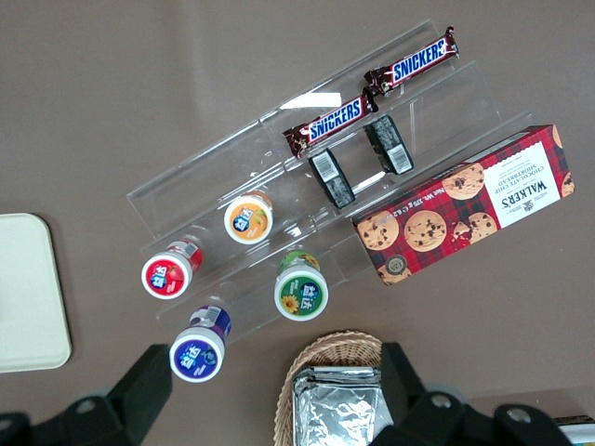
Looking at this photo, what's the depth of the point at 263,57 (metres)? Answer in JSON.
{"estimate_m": 0.533}
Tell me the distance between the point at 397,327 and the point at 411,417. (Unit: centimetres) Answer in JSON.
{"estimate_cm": 54.2}
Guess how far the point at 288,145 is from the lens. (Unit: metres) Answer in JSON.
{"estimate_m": 0.500}
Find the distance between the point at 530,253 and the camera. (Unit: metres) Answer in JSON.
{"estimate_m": 0.591}
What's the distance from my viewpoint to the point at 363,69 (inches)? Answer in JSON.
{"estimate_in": 21.1}
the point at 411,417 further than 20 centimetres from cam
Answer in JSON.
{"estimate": false}
